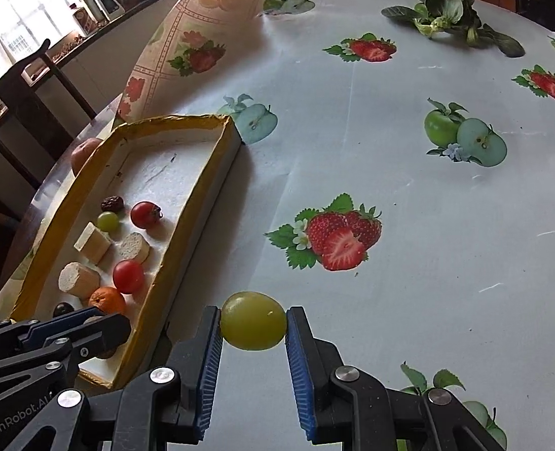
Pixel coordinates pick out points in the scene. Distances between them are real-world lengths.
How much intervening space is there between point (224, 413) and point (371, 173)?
0.233 metres

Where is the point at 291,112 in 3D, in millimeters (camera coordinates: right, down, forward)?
(17, -127, 338)

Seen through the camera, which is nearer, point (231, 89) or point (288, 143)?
point (288, 143)

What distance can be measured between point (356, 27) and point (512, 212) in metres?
0.324

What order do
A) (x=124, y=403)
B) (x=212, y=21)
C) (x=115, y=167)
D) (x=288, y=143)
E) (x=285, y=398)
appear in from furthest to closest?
1. (x=212, y=21)
2. (x=115, y=167)
3. (x=288, y=143)
4. (x=285, y=398)
5. (x=124, y=403)

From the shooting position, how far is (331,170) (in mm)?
289

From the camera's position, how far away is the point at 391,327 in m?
0.194

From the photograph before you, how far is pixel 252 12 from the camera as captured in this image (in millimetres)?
441

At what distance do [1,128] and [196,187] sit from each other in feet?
3.668

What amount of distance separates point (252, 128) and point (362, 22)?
245 millimetres

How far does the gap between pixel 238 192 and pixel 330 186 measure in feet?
0.291

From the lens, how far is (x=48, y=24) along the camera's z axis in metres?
0.886

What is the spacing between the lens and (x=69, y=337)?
13.0 cm

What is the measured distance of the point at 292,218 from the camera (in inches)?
10.65

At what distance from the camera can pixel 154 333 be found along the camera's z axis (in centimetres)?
21.1

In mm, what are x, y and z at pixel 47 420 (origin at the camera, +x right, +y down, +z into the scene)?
(-52, 45, 47)

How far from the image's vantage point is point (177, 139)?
14.15 inches

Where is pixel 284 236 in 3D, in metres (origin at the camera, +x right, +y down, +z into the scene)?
(0.006, 0.009, 0.263)

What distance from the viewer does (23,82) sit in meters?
0.768

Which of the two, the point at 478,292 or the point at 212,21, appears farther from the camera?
the point at 212,21

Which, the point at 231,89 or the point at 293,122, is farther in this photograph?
the point at 231,89

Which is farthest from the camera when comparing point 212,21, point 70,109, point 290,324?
point 70,109

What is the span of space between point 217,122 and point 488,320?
1.045 feet
